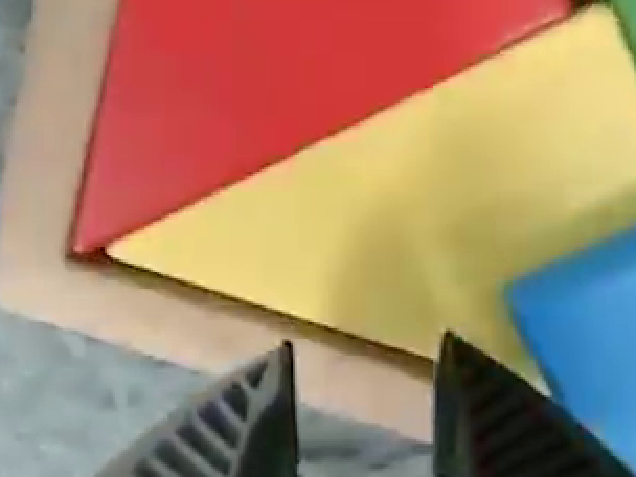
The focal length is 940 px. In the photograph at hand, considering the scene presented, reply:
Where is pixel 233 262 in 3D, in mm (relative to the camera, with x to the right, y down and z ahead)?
(-11, 3, 126)

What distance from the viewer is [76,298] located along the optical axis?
129 mm

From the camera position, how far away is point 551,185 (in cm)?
11.7

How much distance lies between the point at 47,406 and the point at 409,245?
62 millimetres

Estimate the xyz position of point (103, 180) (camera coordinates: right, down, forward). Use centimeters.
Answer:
(-2.7, -0.7, 12.3)

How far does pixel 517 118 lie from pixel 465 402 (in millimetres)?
35

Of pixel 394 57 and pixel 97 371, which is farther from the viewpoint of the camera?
pixel 97 371

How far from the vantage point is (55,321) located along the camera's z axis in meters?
0.131

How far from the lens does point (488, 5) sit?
11.1 centimetres

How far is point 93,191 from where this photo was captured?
0.407ft

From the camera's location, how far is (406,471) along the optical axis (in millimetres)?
141

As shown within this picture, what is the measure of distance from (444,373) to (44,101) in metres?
0.059

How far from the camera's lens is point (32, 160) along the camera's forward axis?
12.3cm

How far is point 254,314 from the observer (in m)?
0.129

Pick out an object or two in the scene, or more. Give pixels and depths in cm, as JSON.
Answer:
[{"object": "square wooden tray", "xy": [42, 130], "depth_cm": 12.1}, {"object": "yellow triangle", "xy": [442, 203], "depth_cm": 12.0}]

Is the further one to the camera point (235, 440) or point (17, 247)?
point (17, 247)

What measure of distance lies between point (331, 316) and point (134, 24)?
4.4 centimetres
